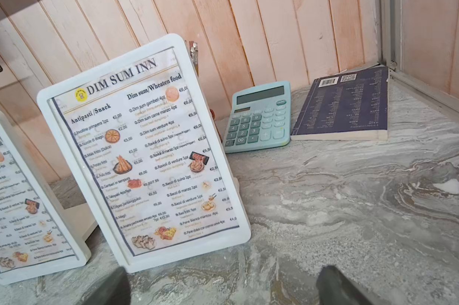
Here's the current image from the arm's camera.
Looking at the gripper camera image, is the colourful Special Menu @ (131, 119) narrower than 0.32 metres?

Yes

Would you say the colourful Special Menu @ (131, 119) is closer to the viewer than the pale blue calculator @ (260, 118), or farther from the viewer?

Closer

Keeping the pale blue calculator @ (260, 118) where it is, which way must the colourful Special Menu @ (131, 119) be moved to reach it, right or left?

Right

